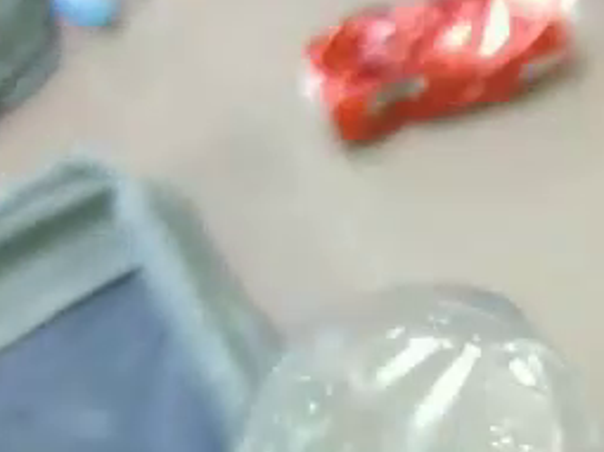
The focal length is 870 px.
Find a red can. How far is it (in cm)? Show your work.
Location: (448, 53)
Edge pixels: (313, 92), (569, 14)
Apparent size = sqrt((569 - 313)**2 + (92 - 14)**2) = 268 px
Actual size ~ 12.2 cm
Distance = focal length * actual size / apparent size = 870 * 12.2 / 268 = 39.6 cm
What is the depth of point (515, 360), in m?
0.105
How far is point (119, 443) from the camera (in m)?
0.411
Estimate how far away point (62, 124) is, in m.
0.449
